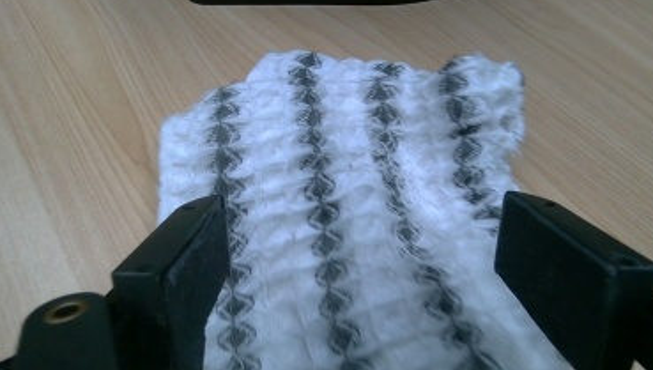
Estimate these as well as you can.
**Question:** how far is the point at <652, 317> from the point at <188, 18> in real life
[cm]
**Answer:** 22.2 cm

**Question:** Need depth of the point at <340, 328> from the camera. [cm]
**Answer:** 12.5 cm

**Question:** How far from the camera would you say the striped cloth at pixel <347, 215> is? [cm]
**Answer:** 14.4 cm

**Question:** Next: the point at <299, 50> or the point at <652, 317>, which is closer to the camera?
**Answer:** the point at <652, 317>

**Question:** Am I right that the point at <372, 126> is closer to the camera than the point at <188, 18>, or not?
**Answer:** yes

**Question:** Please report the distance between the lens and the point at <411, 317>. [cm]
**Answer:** 12.6 cm

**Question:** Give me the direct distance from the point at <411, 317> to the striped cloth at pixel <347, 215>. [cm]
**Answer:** 4.2 cm

